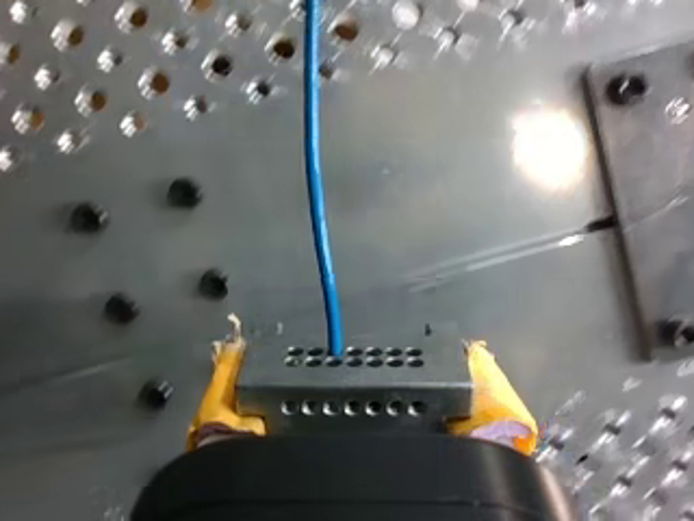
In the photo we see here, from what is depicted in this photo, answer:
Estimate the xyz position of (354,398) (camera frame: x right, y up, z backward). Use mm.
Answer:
(1, -23, -108)

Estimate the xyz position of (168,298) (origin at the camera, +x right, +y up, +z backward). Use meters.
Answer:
(-0.057, -0.012, -0.209)

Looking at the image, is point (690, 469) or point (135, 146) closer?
point (135, 146)

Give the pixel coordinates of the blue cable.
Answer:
(315, 163)

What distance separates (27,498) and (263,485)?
0.585 ft

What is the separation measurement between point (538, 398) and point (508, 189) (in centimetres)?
7.1

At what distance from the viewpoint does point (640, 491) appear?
22.6 cm

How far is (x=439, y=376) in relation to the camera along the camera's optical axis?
110 mm

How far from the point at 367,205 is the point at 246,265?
0.043 m

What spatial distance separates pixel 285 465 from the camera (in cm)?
7.9

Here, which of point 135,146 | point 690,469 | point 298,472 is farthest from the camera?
point 690,469

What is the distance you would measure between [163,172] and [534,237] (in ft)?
0.392

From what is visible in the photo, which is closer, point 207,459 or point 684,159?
point 207,459

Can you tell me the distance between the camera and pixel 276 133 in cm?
20.4

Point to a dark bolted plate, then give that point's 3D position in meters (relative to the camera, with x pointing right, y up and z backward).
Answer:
(688, 196), at (0.108, 0.020, -0.208)

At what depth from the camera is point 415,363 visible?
0.374 feet

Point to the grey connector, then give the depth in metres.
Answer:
(352, 385), 0.108 metres

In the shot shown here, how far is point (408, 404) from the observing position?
10.8 cm

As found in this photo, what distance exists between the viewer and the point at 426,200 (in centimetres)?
20.9

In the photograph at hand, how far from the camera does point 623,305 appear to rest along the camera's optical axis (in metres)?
0.216
